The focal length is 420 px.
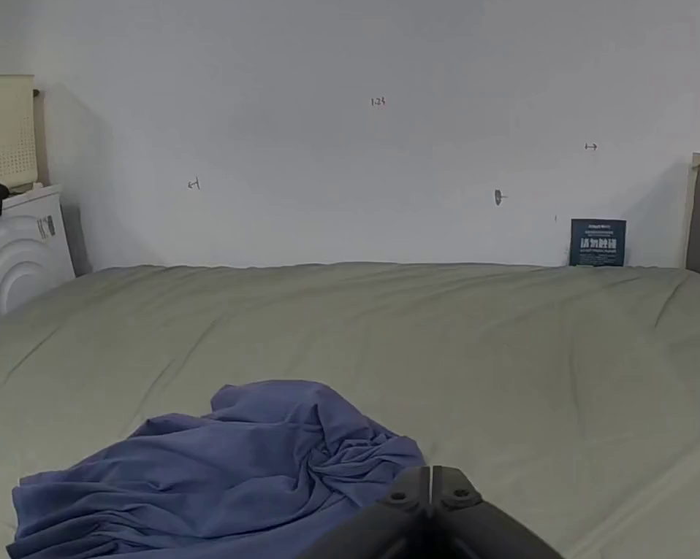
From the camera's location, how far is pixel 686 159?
3.027 ft

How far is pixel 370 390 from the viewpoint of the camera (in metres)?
0.572

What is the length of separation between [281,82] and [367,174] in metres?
0.391

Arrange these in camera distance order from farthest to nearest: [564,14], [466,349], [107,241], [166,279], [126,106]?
[107,241] > [126,106] > [166,279] > [564,14] > [466,349]

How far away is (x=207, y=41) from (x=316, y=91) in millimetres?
440

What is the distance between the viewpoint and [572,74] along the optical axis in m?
0.955

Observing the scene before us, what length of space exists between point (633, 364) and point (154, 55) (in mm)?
1628

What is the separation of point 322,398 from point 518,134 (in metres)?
0.946

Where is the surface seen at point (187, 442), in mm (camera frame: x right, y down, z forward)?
(-182, 171, 411)

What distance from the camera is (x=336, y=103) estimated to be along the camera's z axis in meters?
1.156

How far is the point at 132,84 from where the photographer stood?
4.257 ft

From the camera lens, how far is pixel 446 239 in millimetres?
1202

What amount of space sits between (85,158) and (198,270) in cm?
78.3

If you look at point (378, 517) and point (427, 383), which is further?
point (427, 383)

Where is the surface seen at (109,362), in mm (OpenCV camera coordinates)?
(-473, 151, 721)

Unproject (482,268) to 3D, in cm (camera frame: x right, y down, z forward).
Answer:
(34.3, -2.9, 104.0)

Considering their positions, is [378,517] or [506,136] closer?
[378,517]

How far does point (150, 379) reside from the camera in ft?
2.124

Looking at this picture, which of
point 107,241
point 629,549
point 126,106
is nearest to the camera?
point 629,549

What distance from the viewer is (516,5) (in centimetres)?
93.4

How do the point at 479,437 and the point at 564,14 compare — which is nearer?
the point at 479,437

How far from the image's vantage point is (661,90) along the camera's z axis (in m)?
0.887

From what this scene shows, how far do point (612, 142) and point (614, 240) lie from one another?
29.8 centimetres
